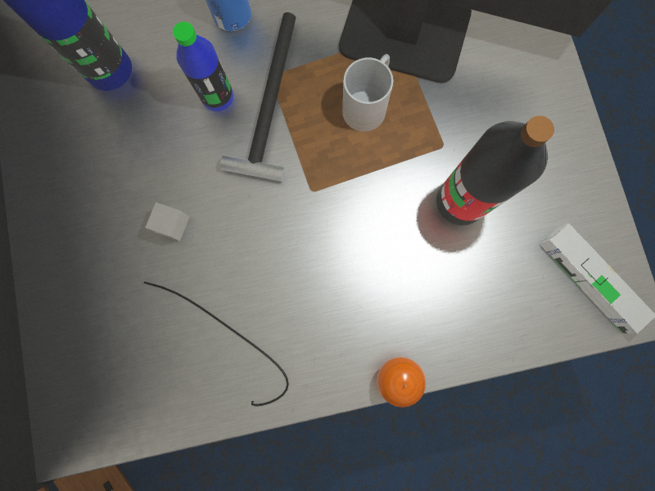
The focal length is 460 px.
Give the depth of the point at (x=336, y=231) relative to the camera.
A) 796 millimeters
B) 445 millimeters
A)
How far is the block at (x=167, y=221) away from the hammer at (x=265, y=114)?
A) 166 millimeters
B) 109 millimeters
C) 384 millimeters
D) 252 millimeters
D)
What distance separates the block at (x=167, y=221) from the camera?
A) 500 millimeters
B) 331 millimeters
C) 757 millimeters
C)
